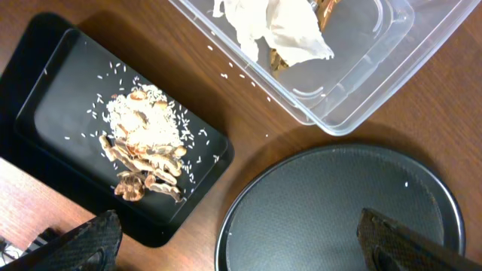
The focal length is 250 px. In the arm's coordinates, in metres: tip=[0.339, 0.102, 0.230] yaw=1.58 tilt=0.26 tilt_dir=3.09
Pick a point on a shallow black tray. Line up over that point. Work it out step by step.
Shallow black tray: pixel (50, 83)
Going straight down, the gripper lands at: (237, 125)
Offset right in the image ≈ -0.244 m
Offset up in the image ≈ 0.054 m
Image right, in the arm's axes = (cos(yaw), sin(yaw)) = (cos(1.58), sin(1.58)) = (-0.009, 1.000)
Image up, in the arm's axes = (-sin(yaw), cos(yaw)) = (-1.000, -0.009)
Move = offset right × image right + offset up × image up = -0.244 × (-0.009, 1.000) + 0.054 × (-1.000, -0.009) = (-0.052, -0.244) m
New position = tip + move = (0.339, 0.102) + (-0.052, -0.244) = (0.287, -0.142) m
Distance to move = √((-0.052)² + (-0.244)²) = 0.249 m
Lined up to begin with (within 0.02 m)? 0.249 ≥ 0.02, so no
